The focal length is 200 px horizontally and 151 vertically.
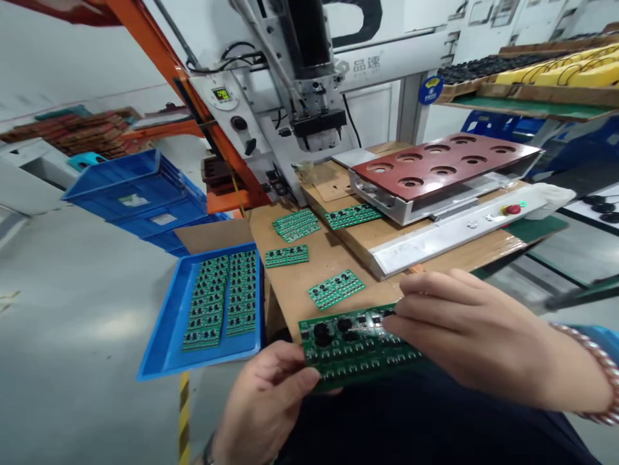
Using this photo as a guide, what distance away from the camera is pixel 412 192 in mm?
350

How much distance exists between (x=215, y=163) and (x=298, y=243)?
79.6 cm

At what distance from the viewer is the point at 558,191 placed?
0.435 m

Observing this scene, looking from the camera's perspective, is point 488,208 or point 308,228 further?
point 308,228

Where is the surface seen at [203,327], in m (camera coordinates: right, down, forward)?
(-0.381, 0.462, 0.783)

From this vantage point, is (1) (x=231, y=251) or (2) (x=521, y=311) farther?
(1) (x=231, y=251)

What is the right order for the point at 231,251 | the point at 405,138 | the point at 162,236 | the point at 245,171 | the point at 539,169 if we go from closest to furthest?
the point at 405,138
the point at 245,171
the point at 231,251
the point at 162,236
the point at 539,169

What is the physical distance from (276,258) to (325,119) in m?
0.468

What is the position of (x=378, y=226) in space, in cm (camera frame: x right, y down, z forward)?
(15.8, -1.7, 44.2)

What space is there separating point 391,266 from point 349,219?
0.552ft

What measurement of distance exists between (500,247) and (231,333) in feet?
3.001

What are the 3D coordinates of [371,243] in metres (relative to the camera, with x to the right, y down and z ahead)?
(0.135, 0.032, 0.420)

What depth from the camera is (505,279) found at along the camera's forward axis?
3.136 ft

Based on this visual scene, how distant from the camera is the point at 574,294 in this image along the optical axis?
0.826m

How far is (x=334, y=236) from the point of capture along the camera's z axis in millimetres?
632

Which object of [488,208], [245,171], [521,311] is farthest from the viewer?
[245,171]

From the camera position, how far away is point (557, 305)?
0.834 meters

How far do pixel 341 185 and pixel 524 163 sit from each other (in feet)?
1.412

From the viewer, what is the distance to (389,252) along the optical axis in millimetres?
394

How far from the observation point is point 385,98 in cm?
69.7

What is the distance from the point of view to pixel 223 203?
1.056 meters

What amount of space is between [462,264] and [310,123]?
551mm

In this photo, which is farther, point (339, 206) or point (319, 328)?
point (339, 206)
